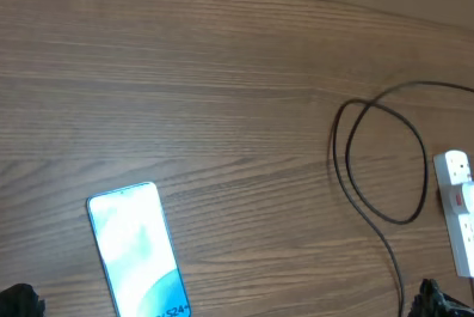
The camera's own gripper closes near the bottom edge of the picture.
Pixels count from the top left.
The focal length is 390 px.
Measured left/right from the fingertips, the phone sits 9 centimetres left.
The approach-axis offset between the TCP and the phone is 24 centimetres.
